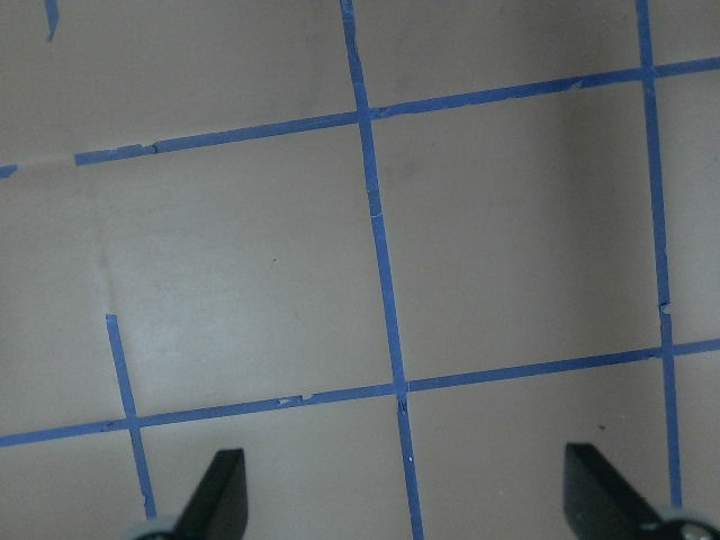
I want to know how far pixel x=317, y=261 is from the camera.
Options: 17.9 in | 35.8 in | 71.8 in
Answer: 17.9 in
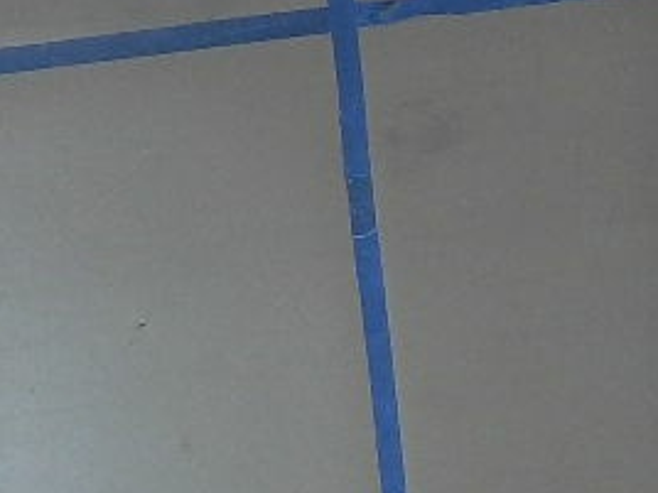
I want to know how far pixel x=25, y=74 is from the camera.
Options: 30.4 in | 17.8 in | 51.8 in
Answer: 17.8 in
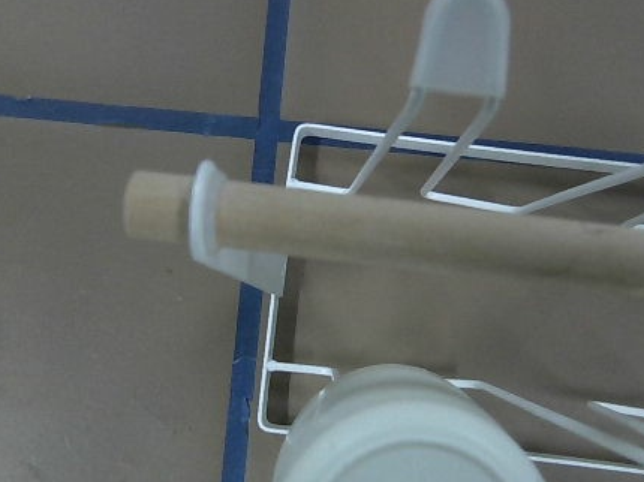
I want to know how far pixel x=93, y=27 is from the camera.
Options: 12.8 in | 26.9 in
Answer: 12.8 in
